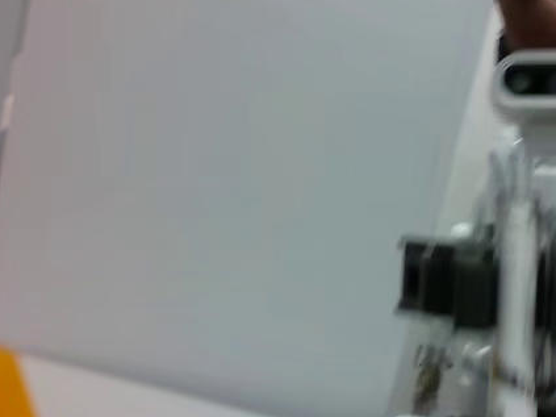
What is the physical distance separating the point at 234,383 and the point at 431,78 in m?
0.337

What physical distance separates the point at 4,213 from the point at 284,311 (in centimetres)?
27.3

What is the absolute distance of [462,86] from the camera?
0.710 m

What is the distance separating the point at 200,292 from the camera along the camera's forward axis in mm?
751

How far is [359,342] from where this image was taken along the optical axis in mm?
743

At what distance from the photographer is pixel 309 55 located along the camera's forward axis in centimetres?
71.4

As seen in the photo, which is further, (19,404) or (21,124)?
(21,124)

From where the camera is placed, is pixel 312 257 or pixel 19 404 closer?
pixel 19 404

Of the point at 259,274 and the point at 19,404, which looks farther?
the point at 259,274

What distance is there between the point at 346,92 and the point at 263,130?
8.2 centimetres

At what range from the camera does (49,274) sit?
0.761 m

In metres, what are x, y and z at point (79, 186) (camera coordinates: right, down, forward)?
(-0.181, -0.020, 0.748)

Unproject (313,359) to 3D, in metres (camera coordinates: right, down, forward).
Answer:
(0.033, 0.143, 0.749)

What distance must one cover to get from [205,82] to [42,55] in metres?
0.146

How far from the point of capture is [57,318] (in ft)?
2.510

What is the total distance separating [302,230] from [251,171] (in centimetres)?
7.2

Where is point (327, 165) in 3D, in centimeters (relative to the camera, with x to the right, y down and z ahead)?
(4.5, -3.9, 72.5)

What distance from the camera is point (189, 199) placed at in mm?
740

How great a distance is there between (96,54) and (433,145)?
0.310m

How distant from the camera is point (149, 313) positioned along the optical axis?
757mm

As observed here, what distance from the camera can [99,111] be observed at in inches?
29.01
